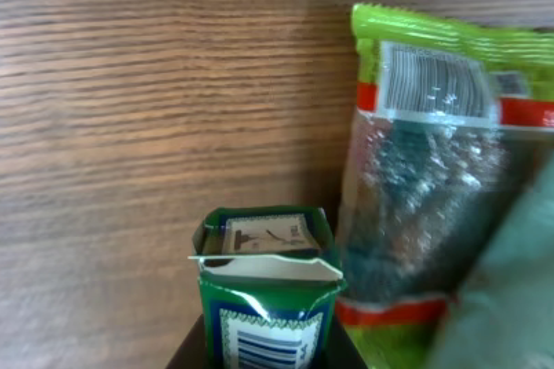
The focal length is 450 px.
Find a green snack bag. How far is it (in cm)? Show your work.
Pixel: (270, 274)
Endpoints: (204, 314), (331, 314)
Size in the image = 331 - 204 = 127 px
True size ≈ 2.0 cm
Depth = focal length · true size / size in the image = 450 · 2.0 / 127 = 7.1 cm
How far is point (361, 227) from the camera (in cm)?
14.4
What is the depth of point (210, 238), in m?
0.075
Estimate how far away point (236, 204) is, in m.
0.155
